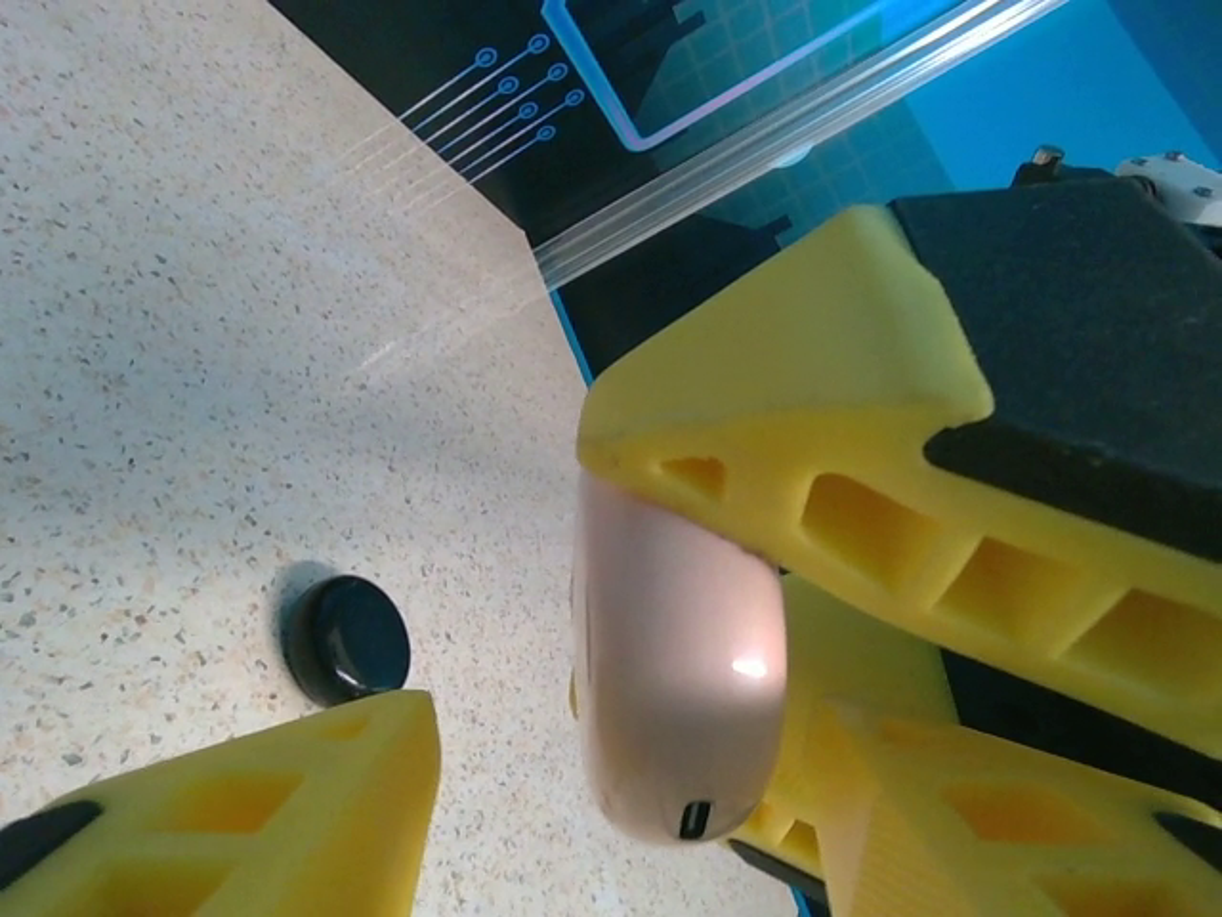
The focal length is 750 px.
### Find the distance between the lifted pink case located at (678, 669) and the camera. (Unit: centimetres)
6.8

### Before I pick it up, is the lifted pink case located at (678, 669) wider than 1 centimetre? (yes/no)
yes

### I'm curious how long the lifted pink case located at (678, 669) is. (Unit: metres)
0.032

